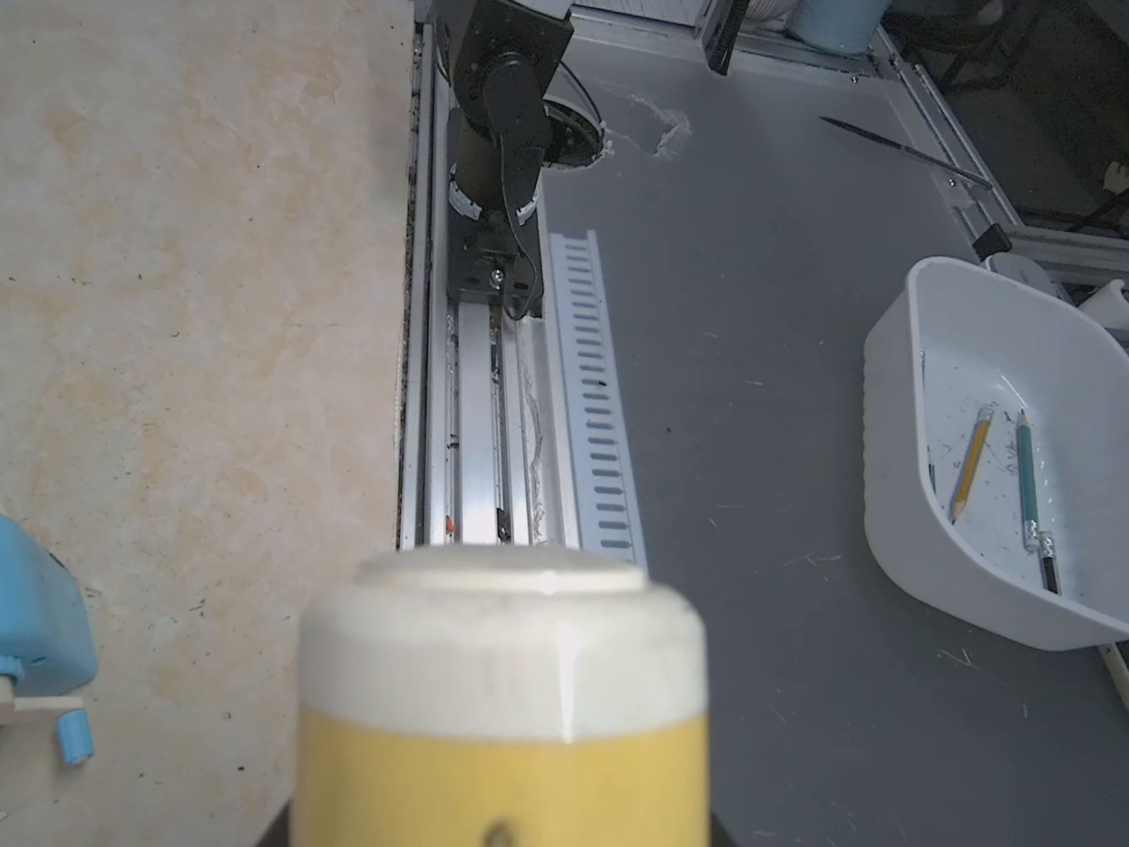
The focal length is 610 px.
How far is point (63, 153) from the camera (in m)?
0.426
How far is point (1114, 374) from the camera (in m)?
0.418
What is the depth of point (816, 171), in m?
0.582
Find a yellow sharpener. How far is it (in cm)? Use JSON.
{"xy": [500, 803], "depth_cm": 5.3}
